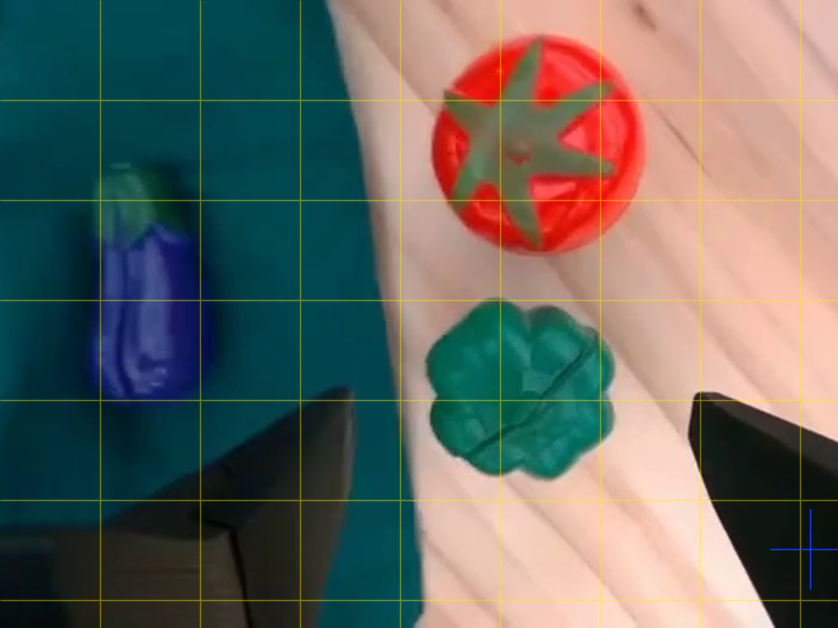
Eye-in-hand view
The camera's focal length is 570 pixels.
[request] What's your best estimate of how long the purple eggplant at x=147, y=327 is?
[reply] 71 mm
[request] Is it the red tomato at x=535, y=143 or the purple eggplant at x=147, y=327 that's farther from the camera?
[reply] the purple eggplant
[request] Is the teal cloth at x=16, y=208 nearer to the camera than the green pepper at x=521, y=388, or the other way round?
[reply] the green pepper
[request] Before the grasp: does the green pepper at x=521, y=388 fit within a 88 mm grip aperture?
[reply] yes
